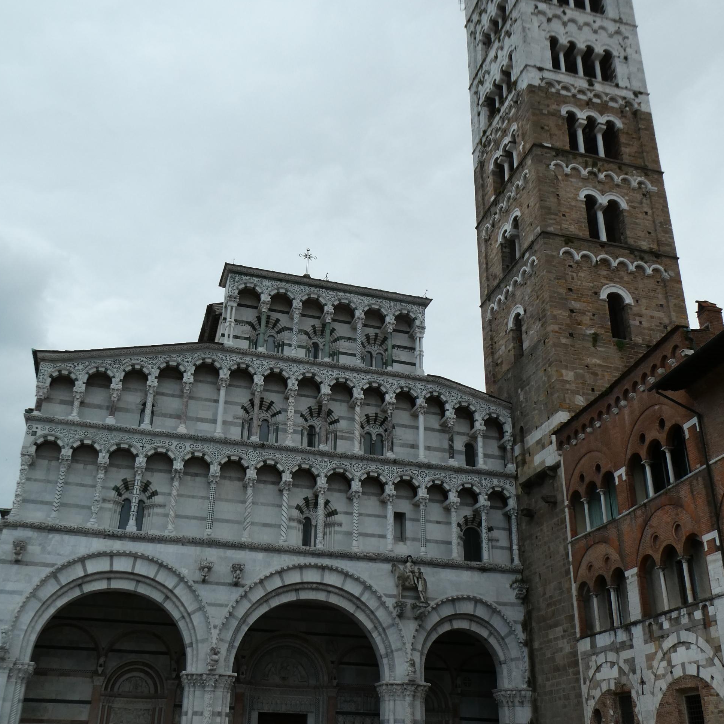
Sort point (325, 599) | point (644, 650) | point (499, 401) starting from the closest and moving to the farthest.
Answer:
point (644, 650) → point (325, 599) → point (499, 401)

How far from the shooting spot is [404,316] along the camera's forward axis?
27.6 m

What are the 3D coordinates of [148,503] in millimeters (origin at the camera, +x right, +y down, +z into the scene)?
(-5730, 3790, 21956)

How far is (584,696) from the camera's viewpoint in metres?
20.6

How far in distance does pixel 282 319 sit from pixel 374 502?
262 inches

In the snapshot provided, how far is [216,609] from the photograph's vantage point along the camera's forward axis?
20.8 m

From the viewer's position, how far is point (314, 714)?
77.4ft

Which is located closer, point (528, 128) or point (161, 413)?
point (161, 413)

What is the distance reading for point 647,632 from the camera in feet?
60.3

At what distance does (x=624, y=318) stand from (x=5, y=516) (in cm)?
1941

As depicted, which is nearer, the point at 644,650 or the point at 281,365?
the point at 644,650

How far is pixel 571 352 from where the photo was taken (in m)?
25.2

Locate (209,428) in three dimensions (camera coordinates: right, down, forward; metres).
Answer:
(-4.38, 1.90, 23.48)

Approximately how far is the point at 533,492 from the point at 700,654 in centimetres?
845

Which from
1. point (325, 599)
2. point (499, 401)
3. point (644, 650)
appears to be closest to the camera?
point (644, 650)

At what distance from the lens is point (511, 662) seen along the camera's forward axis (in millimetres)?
22814

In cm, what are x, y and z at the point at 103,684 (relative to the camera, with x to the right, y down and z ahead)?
(-702, 876, 2228)

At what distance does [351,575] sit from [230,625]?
3.50 m

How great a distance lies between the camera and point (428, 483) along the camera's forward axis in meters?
24.3

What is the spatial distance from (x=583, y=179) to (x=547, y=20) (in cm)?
849

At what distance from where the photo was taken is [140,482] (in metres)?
21.8

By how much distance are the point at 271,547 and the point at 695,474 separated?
10780 millimetres
